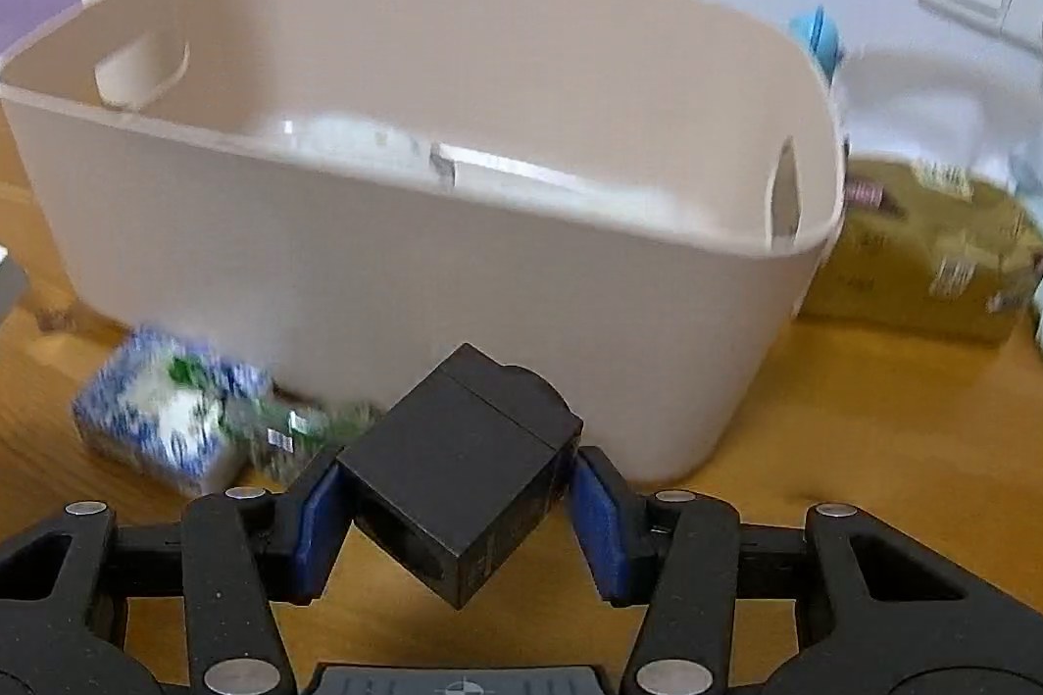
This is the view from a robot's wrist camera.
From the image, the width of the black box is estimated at 4.2 cm.
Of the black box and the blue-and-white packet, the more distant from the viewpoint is the blue-and-white packet.
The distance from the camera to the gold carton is 27.6 cm.
